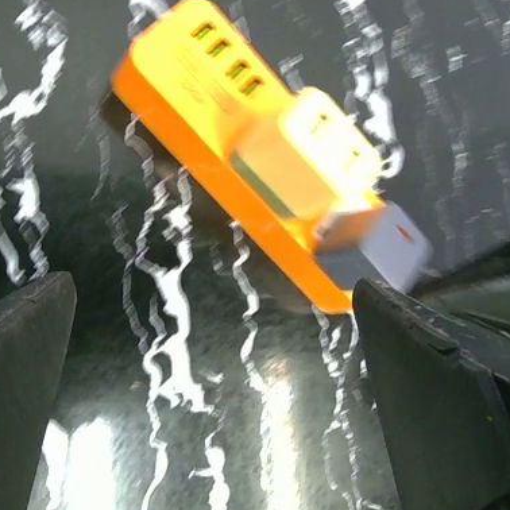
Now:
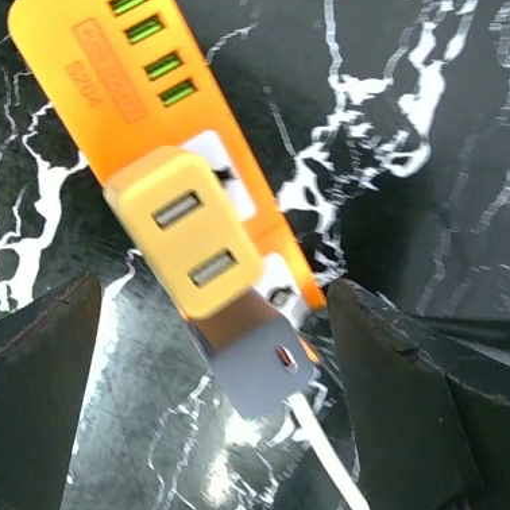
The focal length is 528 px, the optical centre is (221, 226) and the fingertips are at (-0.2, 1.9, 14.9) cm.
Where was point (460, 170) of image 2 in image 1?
[424, 157]
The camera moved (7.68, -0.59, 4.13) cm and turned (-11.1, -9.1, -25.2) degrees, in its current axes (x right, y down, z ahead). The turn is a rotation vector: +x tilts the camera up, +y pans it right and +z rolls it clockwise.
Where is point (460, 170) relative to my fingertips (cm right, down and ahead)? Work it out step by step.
In image 1: (424, 157)
Lens distortion: small
Without the rotation = (424, 157) rotated by (11.1, 9.1, 25.2) degrees = (568, 167)
Shift in x = 568 - 460 = 108 px
Pixels from centre = 568 - 221 = 347 px
Depth = (focal length * move right - pixels from centre * move ahead) / shift = (528 * 7.68 - 347 * 4.13) / 108 = (4055.04 - 1433.11) / 108 = 2621.93 / 108 = 24.3 cm
Right of the camera = (x - centre x) * depth / focal length = (460 - 221) * 24.3 / 528 = 11.0 cm
Down from the camera = (y - centre y) * depth / focal length = (170 - 226) * 24.3 / 528 = -2.6 cm
Offset = (right, down, depth) - fingertips = (11.0, -2.6, 24.3) - (-0.2, 1.9, 14.9) = (11.2, -4.5, 9.4) cm
Between the fingers? no
